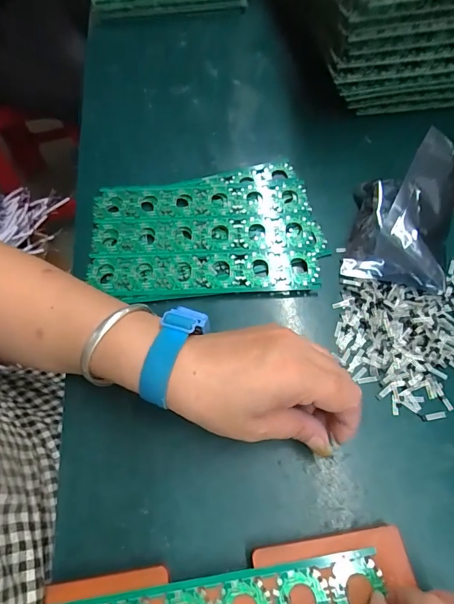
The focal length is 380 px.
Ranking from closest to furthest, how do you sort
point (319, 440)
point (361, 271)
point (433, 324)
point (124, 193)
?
point (319, 440) < point (433, 324) < point (361, 271) < point (124, 193)

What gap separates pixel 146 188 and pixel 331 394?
26.9 cm

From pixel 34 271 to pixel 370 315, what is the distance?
0.264 meters

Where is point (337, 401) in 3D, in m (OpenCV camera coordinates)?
(0.064, 0.057, 0.219)

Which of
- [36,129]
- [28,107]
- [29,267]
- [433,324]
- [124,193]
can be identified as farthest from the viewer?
[36,129]

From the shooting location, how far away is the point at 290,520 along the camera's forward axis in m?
0.251

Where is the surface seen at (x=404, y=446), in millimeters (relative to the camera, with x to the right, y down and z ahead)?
(127, 104, 271)

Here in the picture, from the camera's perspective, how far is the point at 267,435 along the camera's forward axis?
0.234 m

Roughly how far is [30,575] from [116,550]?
0.054 m

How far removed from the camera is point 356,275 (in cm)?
33.5

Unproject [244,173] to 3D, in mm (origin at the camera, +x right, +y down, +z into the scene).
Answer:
(18, -133, 395)

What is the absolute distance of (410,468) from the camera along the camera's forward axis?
26.5 centimetres

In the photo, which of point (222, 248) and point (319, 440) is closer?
point (319, 440)

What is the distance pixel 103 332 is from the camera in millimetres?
241

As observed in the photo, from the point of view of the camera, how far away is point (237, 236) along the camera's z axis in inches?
13.83

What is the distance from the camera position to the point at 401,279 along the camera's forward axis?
0.329 meters

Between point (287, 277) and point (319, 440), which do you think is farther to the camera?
point (287, 277)

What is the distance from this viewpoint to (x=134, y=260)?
1.110ft

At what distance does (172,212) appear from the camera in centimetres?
36.4

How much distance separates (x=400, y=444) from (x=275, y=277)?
0.160 metres

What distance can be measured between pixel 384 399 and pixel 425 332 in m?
0.063

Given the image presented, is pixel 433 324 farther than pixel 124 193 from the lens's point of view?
No

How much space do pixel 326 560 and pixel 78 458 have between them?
0.180m
